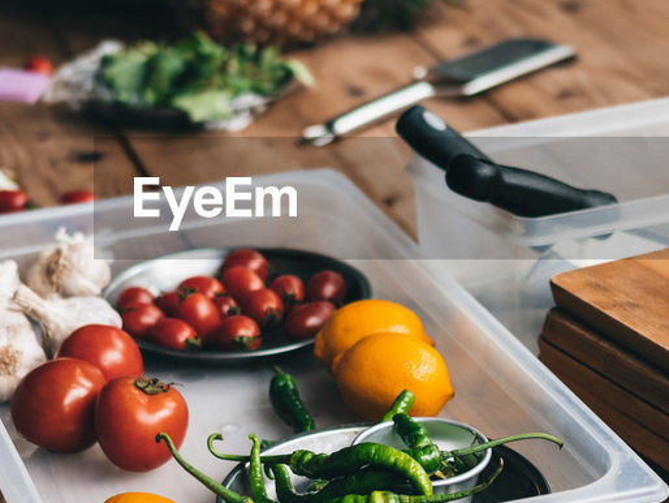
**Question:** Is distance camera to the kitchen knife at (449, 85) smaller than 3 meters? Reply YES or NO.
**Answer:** YES

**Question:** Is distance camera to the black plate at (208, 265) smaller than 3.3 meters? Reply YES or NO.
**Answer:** YES

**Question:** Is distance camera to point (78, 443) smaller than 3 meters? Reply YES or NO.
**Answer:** YES

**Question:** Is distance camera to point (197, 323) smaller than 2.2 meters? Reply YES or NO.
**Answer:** YES

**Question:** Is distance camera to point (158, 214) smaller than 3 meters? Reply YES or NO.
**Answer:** YES

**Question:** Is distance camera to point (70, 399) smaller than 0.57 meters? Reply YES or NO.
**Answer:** NO

